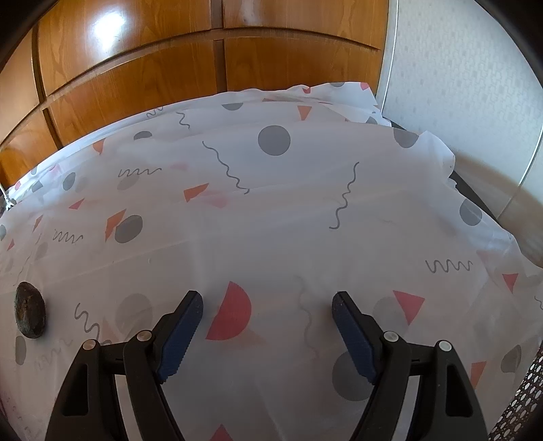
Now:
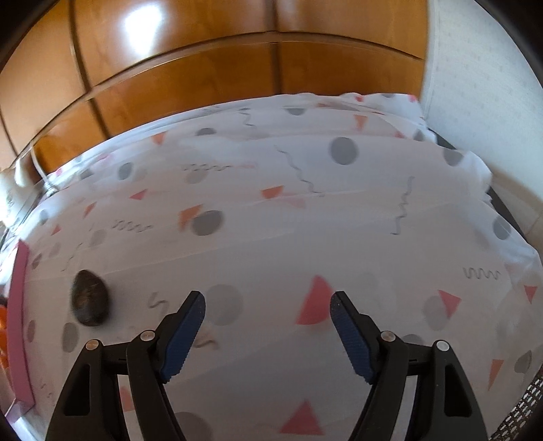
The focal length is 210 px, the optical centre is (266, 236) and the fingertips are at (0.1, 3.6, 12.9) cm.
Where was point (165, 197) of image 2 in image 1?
[97, 205]
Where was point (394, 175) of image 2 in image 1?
[336, 162]
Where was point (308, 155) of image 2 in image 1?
[237, 149]
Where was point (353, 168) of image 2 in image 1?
[286, 159]
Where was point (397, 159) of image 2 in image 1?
[338, 145]
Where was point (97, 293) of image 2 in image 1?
[31, 305]
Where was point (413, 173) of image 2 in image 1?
[357, 158]
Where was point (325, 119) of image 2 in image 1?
[262, 111]
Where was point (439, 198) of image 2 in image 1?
[393, 185]
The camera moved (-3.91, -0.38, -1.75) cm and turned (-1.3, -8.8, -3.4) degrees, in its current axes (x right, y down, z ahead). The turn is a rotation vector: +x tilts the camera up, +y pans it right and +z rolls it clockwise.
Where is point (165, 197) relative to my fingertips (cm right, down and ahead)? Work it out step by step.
In image 1: (97, 205)
Lens distortion: too large to triangulate
Estimated depth ~ 21.6 cm
Right of the camera ~ -11.6 cm
Down from the camera ~ -4.4 cm
Offset = (right, down, depth) - fingertips = (-11.6, -4.4, 21.6) - (0.1, 3.6, 12.9) = (-11.7, -8.0, 8.7) cm
Between the fingers? no
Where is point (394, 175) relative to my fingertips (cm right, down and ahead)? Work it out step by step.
In image 1: (336, 162)
Lens distortion: too large to triangulate
Estimated depth ~ 18.5 cm
Right of the camera ~ 13.6 cm
Down from the camera ~ -6.5 cm
Offset = (right, down, depth) - fingertips = (13.6, -6.5, 18.5) - (0.1, 3.6, 12.9) = (13.5, -10.1, 5.6) cm
Between the fingers? no
